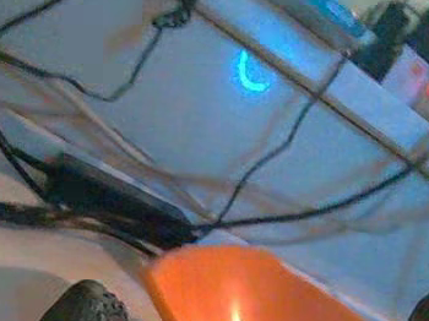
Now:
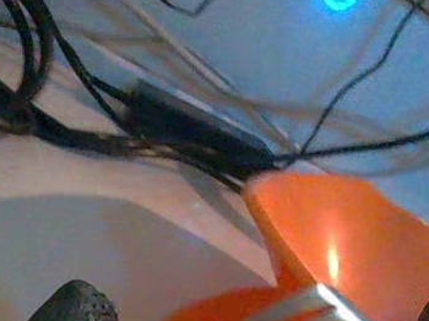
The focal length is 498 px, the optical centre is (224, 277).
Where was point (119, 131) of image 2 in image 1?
[39, 201]
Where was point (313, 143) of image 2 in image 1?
[229, 214]
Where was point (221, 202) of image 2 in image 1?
[138, 271]
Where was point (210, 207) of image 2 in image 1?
[127, 276]
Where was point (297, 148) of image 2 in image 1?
[214, 218]
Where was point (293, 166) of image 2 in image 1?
[210, 235]
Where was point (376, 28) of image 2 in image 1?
[282, 114]
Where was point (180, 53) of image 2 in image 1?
[101, 128]
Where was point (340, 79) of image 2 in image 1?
[251, 156]
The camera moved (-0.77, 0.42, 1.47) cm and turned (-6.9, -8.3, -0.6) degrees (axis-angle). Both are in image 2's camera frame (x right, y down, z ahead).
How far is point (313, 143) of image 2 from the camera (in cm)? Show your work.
In image 1: (229, 214)
Lens distortion: small
Without the rotation = (229, 214) rotated by (6.9, 8.3, 0.6) degrees = (304, 151)
Disparity in x = 304 - 313 = -9 px, too small to triangulate
Estimated depth ≈ 47.4 cm
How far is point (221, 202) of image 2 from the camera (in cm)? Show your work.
In image 1: (138, 271)
Lens distortion: small
Without the rotation = (138, 271) rotated by (6.9, 8.3, 0.6) degrees = (211, 211)
Disparity in x = 211 - 221 = -10 px
Pixels from centre = 211 - 224 = -13 px
Depth = (focal length * move right - pixels from centre * move ahead) / disparity = (498 * (-0.77) - (-13) * 1.47) / (-10) = (-383.46 - (-19.11)) / (-10) = -364.35 / (-10) = 36.4 cm
